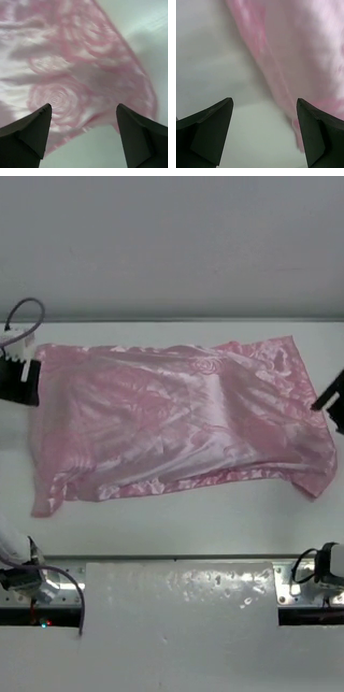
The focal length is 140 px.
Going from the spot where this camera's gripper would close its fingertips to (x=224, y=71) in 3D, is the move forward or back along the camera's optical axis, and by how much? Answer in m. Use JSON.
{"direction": "forward", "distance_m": 0.115}

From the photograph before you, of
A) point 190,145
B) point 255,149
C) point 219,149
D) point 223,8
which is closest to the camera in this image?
point 190,145

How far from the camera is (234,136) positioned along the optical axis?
0.32 meters

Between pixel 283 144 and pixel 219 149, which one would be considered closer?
pixel 219 149

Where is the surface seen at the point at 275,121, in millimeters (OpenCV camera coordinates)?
(35, 80, 292)

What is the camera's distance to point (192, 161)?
78 millimetres

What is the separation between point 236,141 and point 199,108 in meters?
0.11

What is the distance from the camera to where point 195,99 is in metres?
0.29

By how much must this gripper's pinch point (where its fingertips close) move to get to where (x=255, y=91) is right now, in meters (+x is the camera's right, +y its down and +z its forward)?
(-0.012, -0.003, 0.125)

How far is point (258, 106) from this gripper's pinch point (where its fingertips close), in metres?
0.14

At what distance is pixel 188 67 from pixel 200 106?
0.276ft

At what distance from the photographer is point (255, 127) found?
30.4cm

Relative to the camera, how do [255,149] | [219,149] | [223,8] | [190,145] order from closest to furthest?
[190,145] < [219,149] < [223,8] < [255,149]

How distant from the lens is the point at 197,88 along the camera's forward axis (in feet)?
0.92

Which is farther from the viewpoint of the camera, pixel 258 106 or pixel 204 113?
pixel 258 106

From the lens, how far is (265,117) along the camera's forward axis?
293mm

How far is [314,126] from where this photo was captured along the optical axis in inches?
3.47

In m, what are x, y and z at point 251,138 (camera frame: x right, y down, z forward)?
(-0.019, 0.126, 0.315)

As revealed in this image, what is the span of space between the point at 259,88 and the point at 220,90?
3.09 inches

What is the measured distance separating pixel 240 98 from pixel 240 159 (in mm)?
170

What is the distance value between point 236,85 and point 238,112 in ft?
0.20

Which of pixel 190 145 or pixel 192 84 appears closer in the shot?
pixel 190 145

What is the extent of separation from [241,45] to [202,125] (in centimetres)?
18.5

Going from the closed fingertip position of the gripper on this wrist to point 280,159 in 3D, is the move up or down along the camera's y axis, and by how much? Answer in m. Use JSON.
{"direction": "down", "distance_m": 0.166}

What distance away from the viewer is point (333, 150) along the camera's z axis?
0.06 metres

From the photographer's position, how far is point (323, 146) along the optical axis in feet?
0.24

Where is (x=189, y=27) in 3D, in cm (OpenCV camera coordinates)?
(-12.1, -9.6, 24.1)
